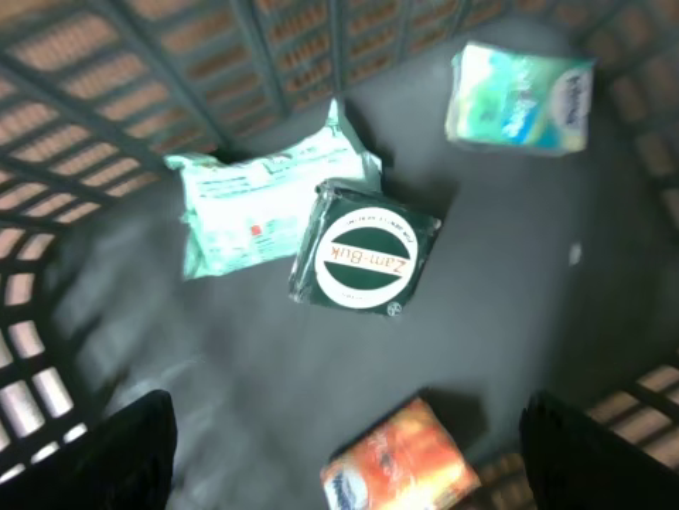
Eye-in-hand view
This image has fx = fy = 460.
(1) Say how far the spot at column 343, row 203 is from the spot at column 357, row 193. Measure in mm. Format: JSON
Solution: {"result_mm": 9}
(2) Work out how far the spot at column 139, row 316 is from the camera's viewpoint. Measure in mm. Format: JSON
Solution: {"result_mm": 270}
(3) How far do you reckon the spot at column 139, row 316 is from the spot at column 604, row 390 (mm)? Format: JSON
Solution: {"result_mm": 281}
